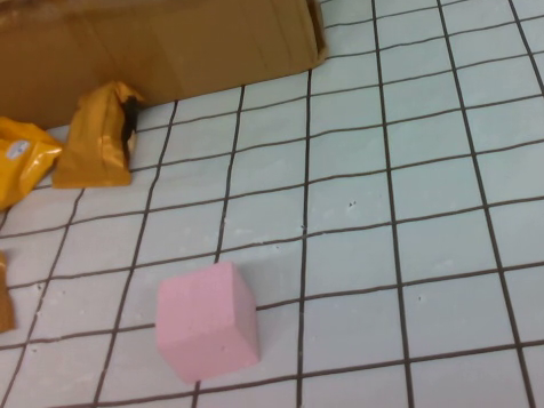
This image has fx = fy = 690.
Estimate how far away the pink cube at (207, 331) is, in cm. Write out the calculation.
Actual size ~ 5.1 cm
Opposite edges: (192, 272), (219, 375)
Size in the image = sqrt((219 - 192)**2 + (375 - 272)**2) = 106 px
Distance from the camera = focal length * actual size / size in the image = 690 * 5.1 / 106 = 33.2 cm
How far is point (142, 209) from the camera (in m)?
0.436
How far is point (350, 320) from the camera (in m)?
0.352
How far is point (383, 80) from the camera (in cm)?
48.8
